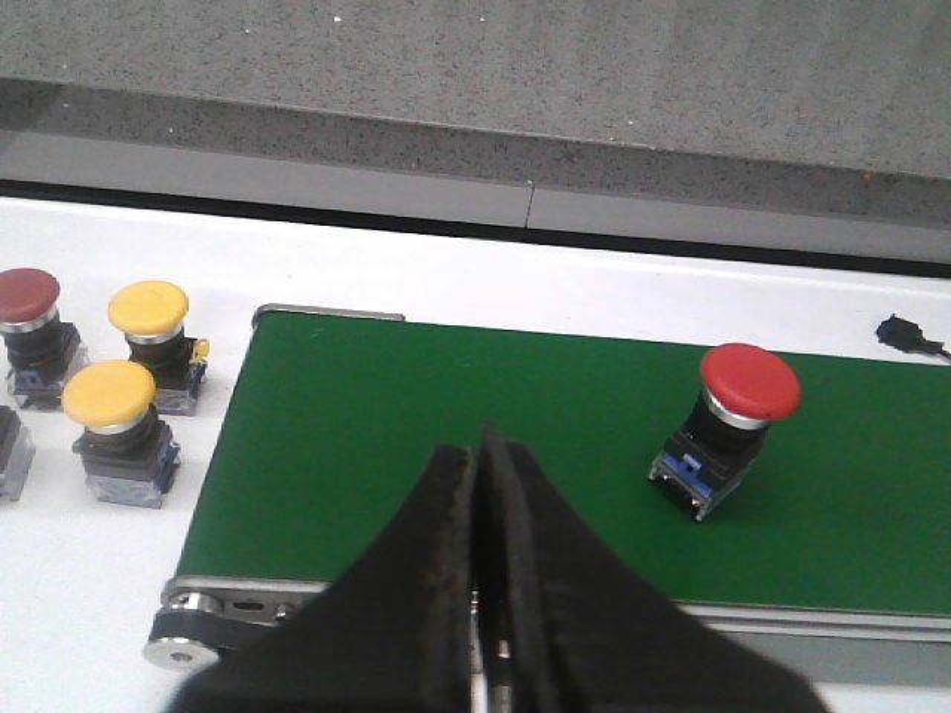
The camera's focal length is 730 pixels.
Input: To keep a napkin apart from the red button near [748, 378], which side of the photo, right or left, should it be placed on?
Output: Left
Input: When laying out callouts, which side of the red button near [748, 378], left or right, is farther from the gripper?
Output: Right
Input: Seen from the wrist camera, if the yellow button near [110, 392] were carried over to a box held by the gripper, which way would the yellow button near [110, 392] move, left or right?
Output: Right
